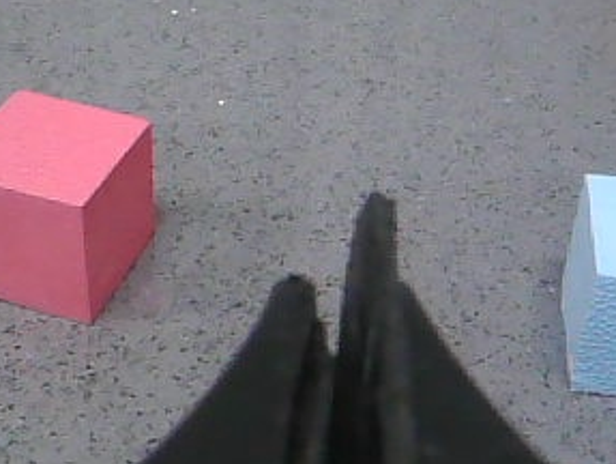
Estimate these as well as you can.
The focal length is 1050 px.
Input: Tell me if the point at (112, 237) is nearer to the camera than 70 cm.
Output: yes
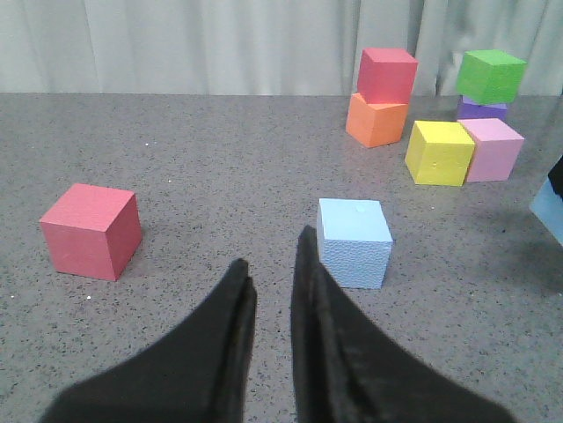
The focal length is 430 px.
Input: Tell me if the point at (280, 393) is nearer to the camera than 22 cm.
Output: no
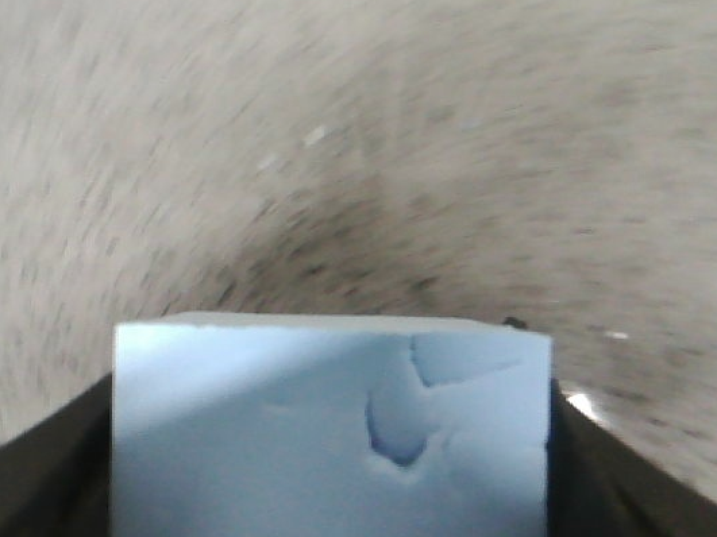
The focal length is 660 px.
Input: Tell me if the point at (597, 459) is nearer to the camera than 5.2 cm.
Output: no
